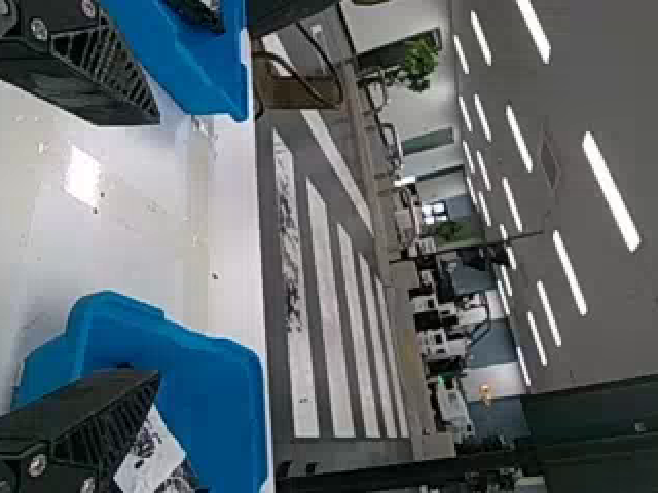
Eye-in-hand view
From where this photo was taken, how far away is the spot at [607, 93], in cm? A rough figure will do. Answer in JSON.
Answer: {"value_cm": 398}
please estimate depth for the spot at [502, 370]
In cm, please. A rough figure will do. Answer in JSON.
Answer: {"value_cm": 898}
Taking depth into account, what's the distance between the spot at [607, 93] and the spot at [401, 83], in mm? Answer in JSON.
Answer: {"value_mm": 4141}
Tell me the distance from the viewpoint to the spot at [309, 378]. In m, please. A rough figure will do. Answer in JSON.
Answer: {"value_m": 3.00}
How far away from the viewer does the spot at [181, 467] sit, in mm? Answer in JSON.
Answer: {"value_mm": 338}
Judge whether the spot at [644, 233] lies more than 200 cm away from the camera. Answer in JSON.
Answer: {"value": true}
